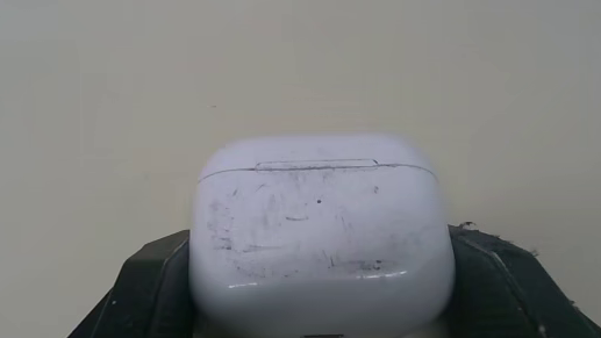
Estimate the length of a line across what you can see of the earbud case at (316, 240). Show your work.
Real size ≈ 4.7 cm
Edge pixels: (190, 244), (449, 236)
Apparent size = √((449 − 190)² + (244 − 236)²) = 259 px
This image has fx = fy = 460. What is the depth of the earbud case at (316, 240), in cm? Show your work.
Depth = focal length × real size / apparent size = 460 × 4.7 / 259 = 8.3 cm
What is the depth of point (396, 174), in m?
0.085
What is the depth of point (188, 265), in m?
0.084
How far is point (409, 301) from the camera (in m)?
0.077
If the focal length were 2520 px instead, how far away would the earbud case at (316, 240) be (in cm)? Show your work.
Depth = focal length × real size / apparent size = 2520 × 4.7 / 259 = 45.7 cm
